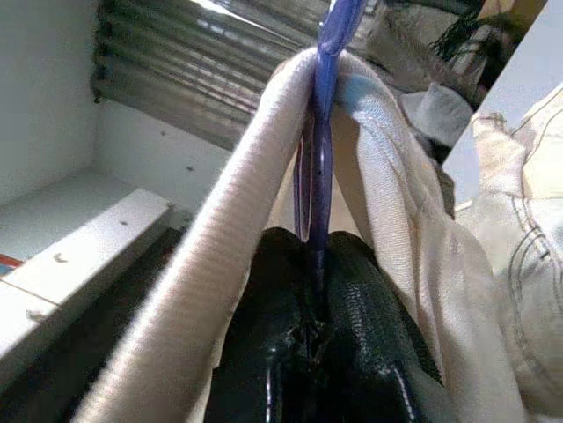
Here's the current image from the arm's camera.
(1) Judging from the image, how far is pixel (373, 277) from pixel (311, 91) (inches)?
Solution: 1.7 inches
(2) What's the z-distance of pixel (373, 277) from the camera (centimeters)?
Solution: 7.3 centimeters
